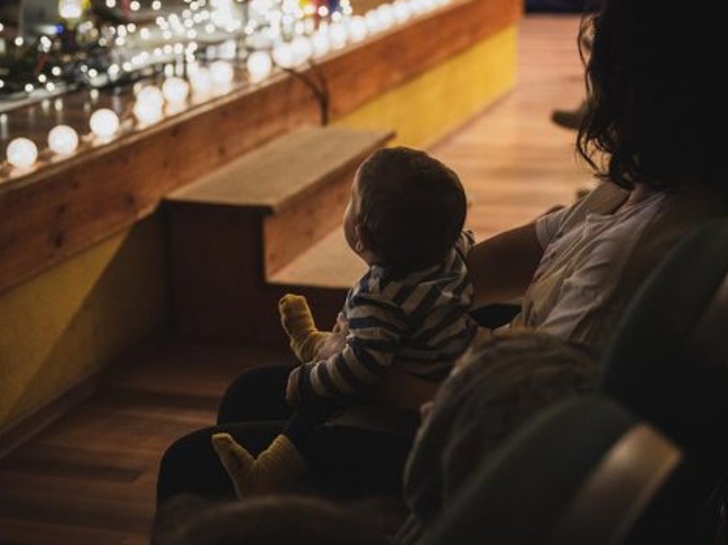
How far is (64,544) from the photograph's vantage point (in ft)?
8.03

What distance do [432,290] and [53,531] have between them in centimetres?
108

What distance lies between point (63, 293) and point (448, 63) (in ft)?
10.8

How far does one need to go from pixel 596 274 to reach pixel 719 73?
0.23m

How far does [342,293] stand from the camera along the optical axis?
3.26 m

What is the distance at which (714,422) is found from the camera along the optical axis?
957mm

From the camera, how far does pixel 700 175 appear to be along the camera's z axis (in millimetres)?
1454

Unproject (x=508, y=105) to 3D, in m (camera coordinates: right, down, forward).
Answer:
(0.71, -0.82, 6.84)

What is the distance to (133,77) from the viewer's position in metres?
3.94

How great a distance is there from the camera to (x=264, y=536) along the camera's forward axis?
2.83 ft

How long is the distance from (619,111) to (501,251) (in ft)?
1.51

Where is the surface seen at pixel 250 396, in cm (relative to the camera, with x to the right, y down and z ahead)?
(-15, 17, 189)

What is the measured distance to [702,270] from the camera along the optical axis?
0.93m

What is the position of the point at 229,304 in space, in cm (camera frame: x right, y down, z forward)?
(-33, 8, 345)

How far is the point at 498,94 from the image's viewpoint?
6.96 metres

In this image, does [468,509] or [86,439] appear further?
[86,439]

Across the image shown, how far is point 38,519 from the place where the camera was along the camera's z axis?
2547 millimetres

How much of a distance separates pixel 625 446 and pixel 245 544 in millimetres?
282

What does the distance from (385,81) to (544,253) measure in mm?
3314

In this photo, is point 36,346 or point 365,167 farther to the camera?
point 36,346

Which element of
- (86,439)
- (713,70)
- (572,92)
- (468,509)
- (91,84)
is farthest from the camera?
(572,92)

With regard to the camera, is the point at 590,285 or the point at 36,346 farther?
the point at 36,346

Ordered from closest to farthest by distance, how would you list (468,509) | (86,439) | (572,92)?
(468,509) → (86,439) → (572,92)
